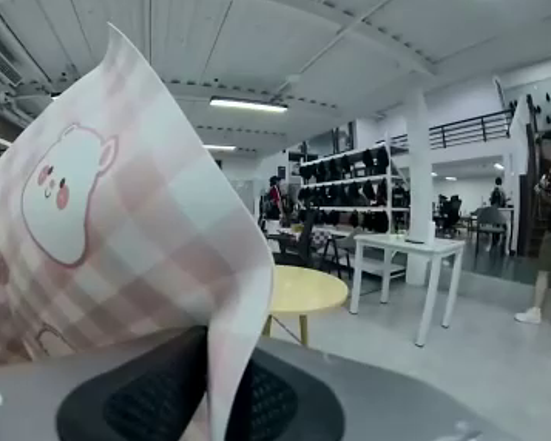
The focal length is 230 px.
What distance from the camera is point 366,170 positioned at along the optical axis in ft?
11.653

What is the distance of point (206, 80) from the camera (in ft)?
10.179

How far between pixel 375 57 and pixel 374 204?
2.025 m

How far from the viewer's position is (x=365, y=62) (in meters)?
2.897

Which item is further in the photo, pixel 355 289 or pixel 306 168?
pixel 306 168

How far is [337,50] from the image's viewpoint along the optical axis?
8.640ft

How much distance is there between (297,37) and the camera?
2345 mm

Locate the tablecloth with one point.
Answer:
(121,244)

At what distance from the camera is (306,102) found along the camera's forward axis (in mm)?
4186

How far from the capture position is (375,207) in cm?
347.8

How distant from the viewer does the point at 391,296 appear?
2860mm

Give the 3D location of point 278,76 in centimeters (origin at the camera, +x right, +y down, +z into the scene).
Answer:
(13.6, -214.1, 320.8)

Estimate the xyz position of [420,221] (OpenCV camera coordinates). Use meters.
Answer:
(2.138, 0.017, 3.356)

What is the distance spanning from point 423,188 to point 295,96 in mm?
2547

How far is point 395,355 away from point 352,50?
3291 millimetres

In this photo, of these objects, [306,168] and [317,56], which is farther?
[306,168]

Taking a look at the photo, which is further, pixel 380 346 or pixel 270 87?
pixel 270 87

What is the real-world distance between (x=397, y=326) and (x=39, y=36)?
4926 millimetres
